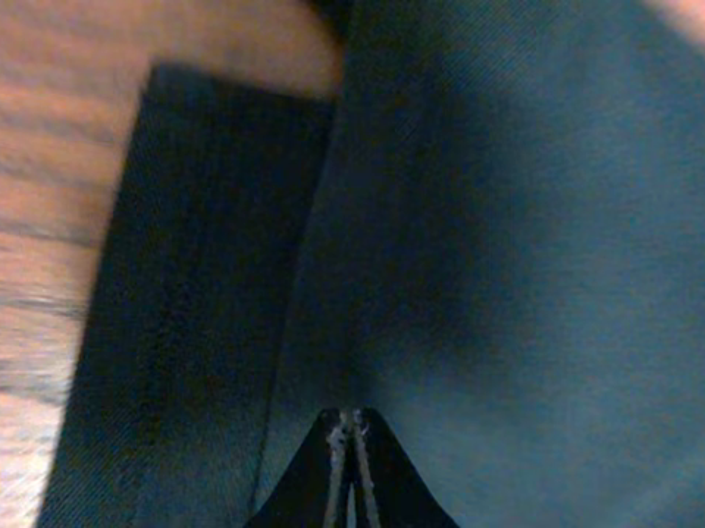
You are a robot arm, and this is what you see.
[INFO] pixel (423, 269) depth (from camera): 12.3 centimeters
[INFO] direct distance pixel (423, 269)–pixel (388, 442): 5.7 centimeters
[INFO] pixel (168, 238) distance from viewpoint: 10.5 centimeters
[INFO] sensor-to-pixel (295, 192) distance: 11.2 centimeters
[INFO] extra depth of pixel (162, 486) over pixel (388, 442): 3.4 centimeters
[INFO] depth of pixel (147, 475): 10.7 centimeters
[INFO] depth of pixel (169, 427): 10.9 centimeters
